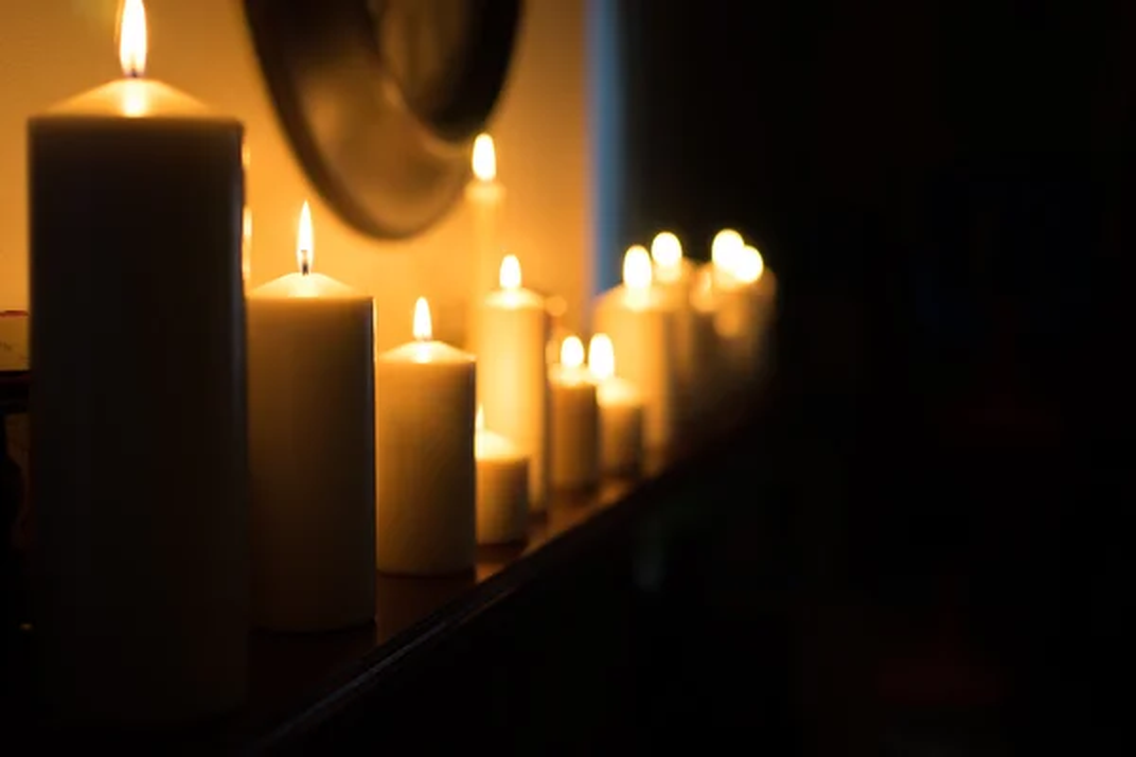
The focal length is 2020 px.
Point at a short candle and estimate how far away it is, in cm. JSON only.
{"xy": [425, 457], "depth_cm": 133.0}
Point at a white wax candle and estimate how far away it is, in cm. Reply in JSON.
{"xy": [313, 449], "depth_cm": 116.8}
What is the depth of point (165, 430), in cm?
100.1
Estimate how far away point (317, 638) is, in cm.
116.7
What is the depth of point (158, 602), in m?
1.002
